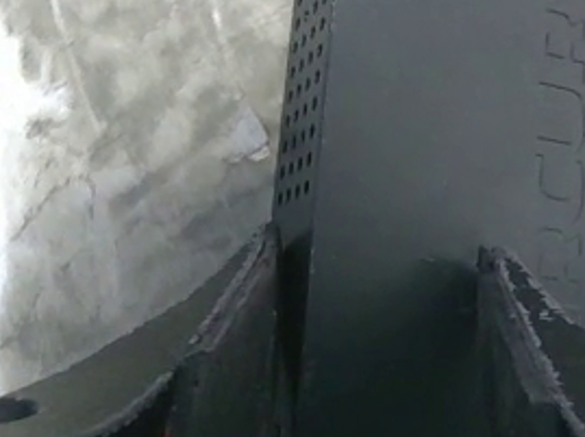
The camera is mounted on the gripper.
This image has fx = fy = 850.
Query: From where this photo was taken, how far away is the switch at (514, 68)? (in m)
Result: Around 0.157 m.
Query: Could you estimate how far point (107, 281) is from the camera? (in m)
Result: Around 0.156 m.
Query: What's the depth of point (440, 133) in this frame? (in m)
Result: Around 0.151 m.
